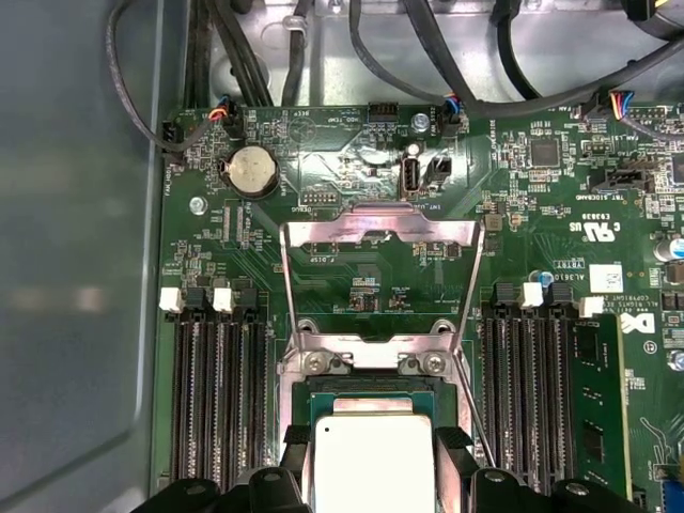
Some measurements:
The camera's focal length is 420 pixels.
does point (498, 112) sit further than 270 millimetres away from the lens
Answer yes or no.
no
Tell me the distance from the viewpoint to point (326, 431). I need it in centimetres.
approximately 14.6 centimetres
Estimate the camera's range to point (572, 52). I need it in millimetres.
approximately 195 millimetres
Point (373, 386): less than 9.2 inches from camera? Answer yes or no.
yes
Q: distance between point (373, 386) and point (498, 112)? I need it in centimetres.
approximately 11.9 centimetres
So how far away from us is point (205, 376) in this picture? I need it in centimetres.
approximately 17.0 centimetres
